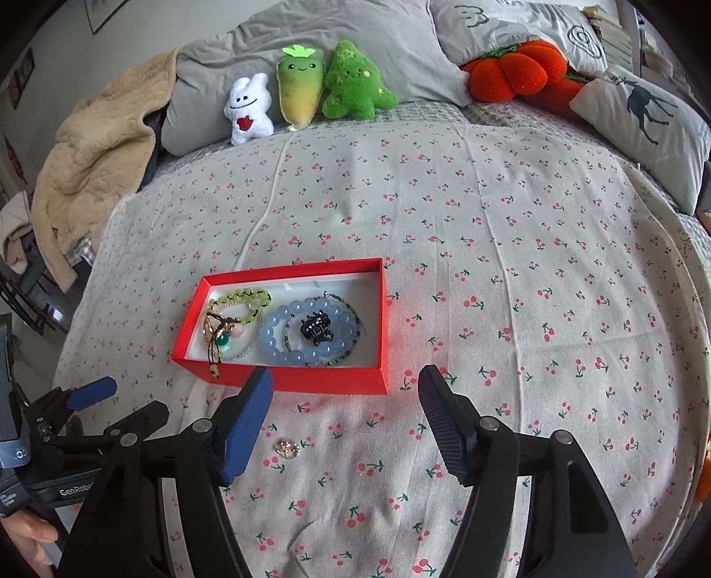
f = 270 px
Question: Find the depth of the surface at 261,396.
(1) 9.7 cm
(2) 17.1 cm
Answer: 1

Question: Estimate depth: the surface at 441,95.
(1) 145.5 cm
(2) 53.6 cm
(3) 88.3 cm
(4) 239.9 cm
Answer: 2

Question: Check whether the distance from the camera to the surface at 313,463 is below 30 cm.
(1) No
(2) Yes
Answer: 2

Question: Tell me how far into the scene the surface at 322,360 sits, measured from the camera.
(1) 10.6 cm
(2) 19.6 cm
Answer: 2

Question: What depth would a depth sensor at the camera report for the surface at 419,471?
(1) 23.3 cm
(2) 16.1 cm
(3) 48.3 cm
(4) 33.5 cm
Answer: 2

Question: Which is at less depth: the surface at 146,166 or the surface at 457,413?
(1) the surface at 146,166
(2) the surface at 457,413
Answer: 2

